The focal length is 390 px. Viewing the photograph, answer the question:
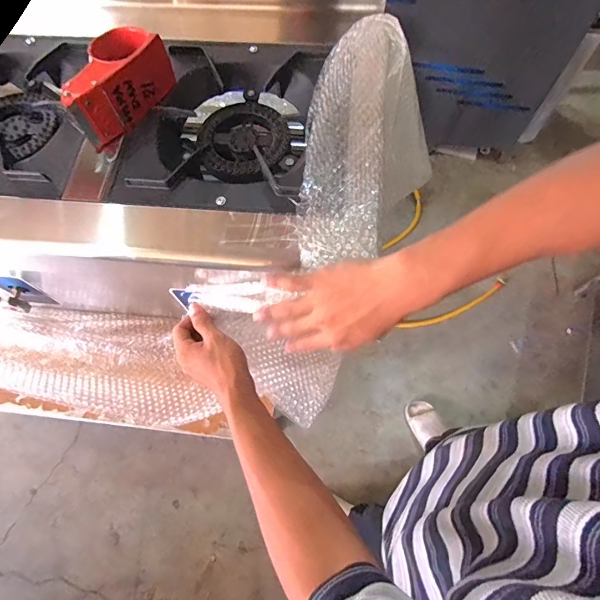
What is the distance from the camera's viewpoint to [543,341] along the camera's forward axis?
1.534 metres

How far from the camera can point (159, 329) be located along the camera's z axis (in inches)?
27.48

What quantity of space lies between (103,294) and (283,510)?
53.9 centimetres

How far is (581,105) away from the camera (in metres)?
2.050

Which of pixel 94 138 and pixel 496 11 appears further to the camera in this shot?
pixel 496 11

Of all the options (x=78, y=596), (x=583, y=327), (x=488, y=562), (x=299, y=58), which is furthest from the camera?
(x=583, y=327)

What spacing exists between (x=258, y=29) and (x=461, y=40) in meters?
1.224

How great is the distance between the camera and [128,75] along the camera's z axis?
0.487 meters

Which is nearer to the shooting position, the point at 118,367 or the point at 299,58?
the point at 299,58

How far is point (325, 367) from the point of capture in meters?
0.652

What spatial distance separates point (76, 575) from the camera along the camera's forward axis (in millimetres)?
1273

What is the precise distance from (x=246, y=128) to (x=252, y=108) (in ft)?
0.131

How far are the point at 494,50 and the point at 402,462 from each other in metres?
1.628

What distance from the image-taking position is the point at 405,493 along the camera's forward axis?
1.847 ft

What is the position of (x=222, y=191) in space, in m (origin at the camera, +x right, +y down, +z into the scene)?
(-0.097, -0.135, 0.479)

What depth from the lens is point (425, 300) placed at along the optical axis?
13.80 inches

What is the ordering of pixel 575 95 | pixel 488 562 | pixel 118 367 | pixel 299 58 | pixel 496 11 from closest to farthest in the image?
pixel 488 562, pixel 299 58, pixel 118 367, pixel 496 11, pixel 575 95

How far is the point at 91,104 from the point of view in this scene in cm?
46.6

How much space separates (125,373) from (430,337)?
118.0 cm

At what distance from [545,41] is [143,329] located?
1767 millimetres

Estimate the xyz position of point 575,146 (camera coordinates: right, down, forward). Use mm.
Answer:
(1434, -799, 2010)

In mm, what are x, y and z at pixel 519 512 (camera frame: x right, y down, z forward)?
(182, 176, 319)

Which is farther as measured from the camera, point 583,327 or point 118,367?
point 583,327
